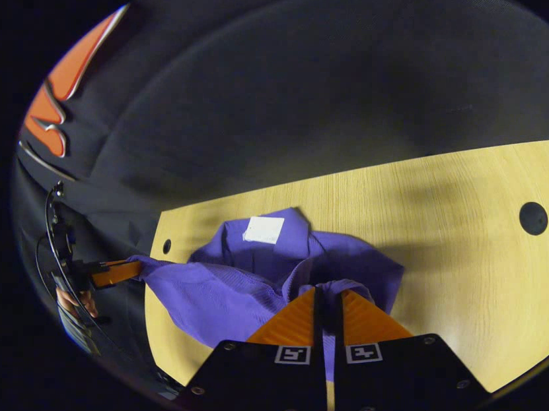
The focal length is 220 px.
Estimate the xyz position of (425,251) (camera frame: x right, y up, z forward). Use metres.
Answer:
(0.187, -0.069, 0.213)

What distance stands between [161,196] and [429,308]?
58.0cm

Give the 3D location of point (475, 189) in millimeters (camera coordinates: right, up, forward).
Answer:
(277, 25, 197)

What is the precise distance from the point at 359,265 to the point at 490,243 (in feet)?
0.606

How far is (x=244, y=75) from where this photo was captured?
0.455 feet

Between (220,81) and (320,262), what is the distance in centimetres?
27.5

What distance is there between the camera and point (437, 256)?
200mm

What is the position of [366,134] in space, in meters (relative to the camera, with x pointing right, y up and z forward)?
(0.105, 0.095, 0.218)

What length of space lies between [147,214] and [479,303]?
0.889m

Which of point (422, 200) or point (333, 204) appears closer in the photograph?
point (422, 200)

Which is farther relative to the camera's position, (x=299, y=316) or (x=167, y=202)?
(x=167, y=202)

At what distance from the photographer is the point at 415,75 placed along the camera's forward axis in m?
0.113

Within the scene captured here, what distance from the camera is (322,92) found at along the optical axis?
0.155 m

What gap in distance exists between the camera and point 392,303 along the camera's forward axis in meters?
0.205

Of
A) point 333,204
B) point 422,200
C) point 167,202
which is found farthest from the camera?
point 167,202

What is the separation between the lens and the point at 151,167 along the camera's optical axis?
310 millimetres

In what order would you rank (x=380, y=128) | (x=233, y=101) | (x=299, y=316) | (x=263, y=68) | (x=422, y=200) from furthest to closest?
(x=422, y=200) → (x=380, y=128) → (x=233, y=101) → (x=263, y=68) → (x=299, y=316)

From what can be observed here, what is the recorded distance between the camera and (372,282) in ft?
0.758

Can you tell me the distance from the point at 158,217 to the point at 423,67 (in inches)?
32.84

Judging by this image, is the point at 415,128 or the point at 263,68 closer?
the point at 263,68

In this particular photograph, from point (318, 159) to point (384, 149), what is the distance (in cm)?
9.5

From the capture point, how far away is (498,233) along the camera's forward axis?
0.502 ft

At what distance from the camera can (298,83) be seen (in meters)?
0.147
